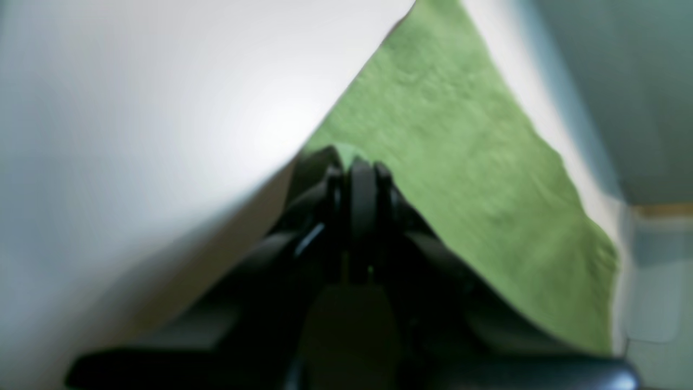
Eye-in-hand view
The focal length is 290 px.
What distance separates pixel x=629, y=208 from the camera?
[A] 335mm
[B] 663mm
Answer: B
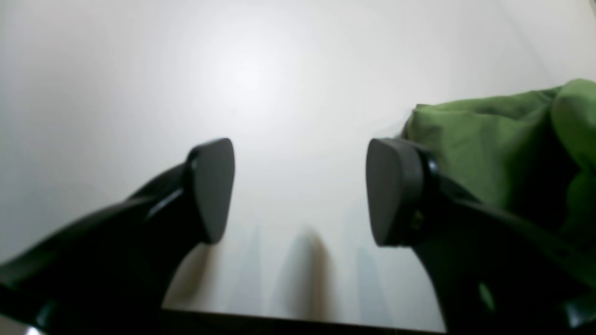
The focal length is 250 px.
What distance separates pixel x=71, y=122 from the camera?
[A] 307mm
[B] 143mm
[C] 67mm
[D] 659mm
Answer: B
